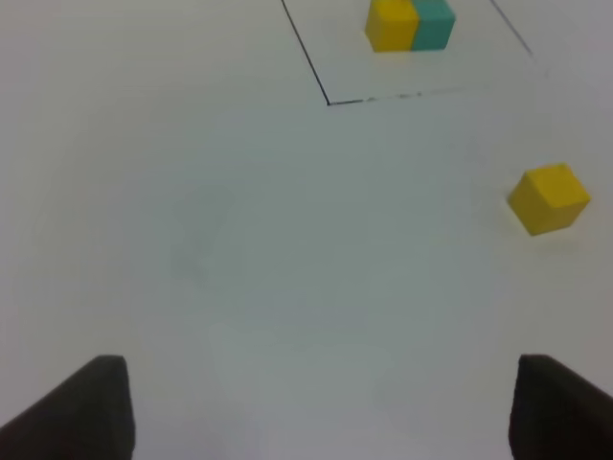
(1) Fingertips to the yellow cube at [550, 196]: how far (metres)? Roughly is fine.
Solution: 0.36 m
